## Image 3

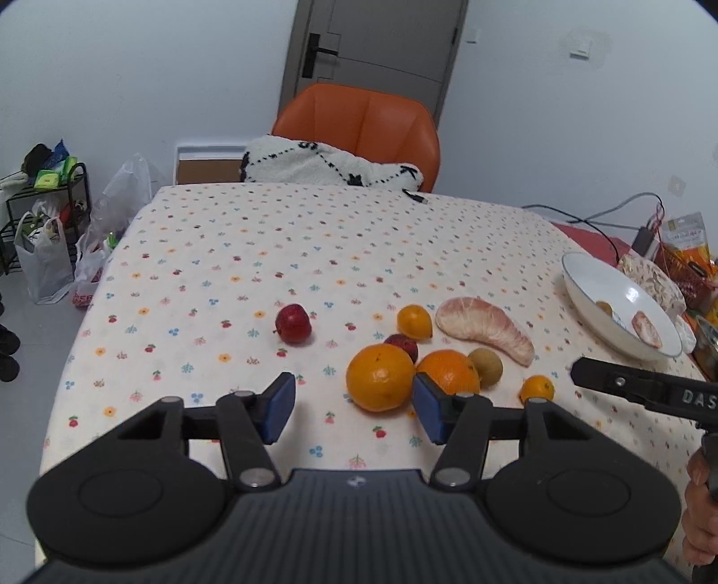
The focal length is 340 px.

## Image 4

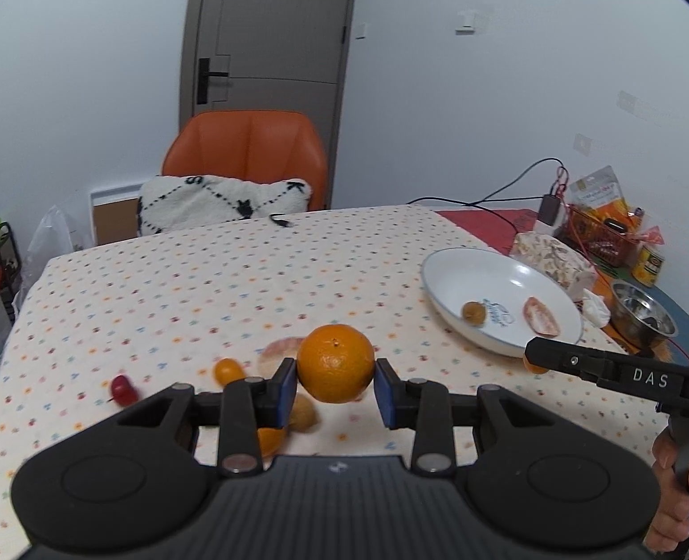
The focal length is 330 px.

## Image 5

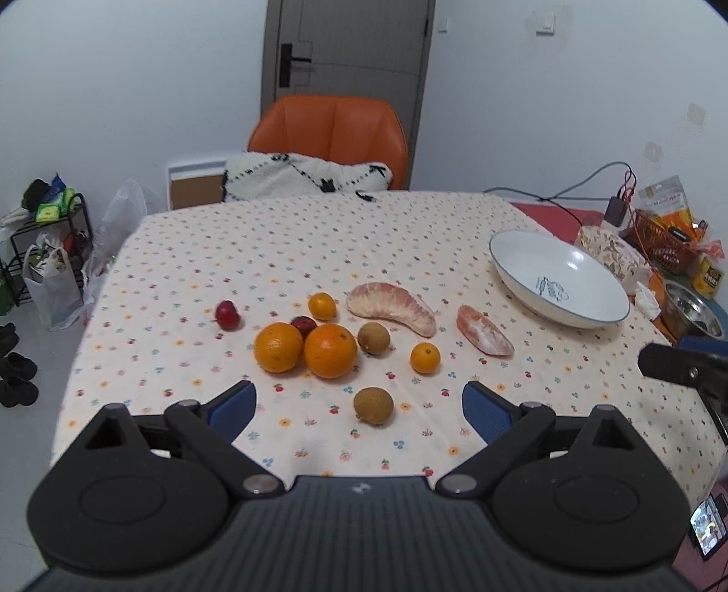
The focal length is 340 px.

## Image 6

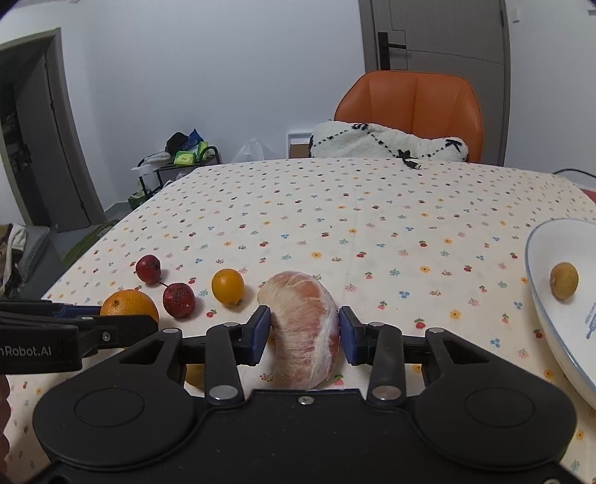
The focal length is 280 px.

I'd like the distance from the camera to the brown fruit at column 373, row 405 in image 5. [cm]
22.4 centimeters
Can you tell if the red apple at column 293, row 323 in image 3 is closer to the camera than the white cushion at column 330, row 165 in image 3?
yes
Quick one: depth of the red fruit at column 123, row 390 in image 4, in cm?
19.7 centimeters
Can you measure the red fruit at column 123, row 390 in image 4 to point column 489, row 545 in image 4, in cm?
25.1 centimeters
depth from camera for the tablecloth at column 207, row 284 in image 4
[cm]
36.0 centimeters
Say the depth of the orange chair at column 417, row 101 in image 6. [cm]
74.5 centimeters
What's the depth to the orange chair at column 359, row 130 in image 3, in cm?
89.9 centimeters
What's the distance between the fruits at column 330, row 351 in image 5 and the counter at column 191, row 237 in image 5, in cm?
30.5 centimeters
